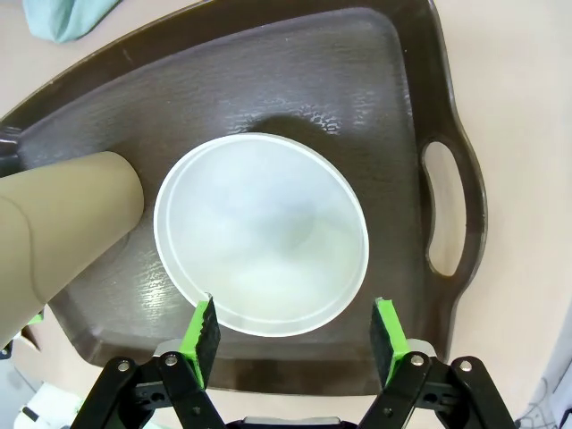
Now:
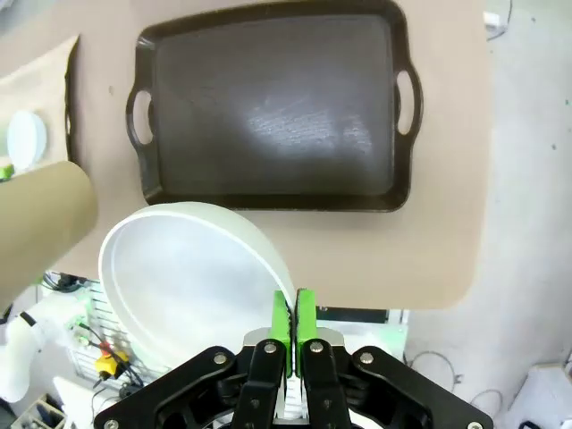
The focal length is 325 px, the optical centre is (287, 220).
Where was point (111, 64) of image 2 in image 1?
out of view
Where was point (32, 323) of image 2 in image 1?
[35, 417]
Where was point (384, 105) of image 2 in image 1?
[401, 217]
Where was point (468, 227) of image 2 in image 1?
[531, 363]
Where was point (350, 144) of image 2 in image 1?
hidden
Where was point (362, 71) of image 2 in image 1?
[346, 150]
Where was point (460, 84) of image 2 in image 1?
[551, 145]
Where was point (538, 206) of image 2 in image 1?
out of view
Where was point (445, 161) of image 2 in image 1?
[511, 290]
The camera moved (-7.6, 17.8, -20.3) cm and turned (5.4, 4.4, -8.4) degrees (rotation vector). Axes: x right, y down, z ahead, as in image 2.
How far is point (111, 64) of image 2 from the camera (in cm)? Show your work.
In image 1: out of view, so can't triangulate
Estimated depth ≈ 45.3 cm
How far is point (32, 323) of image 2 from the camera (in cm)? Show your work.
In image 1: (35, 417)
Lens distortion: too large to triangulate
Estimated depth ≈ 63.3 cm
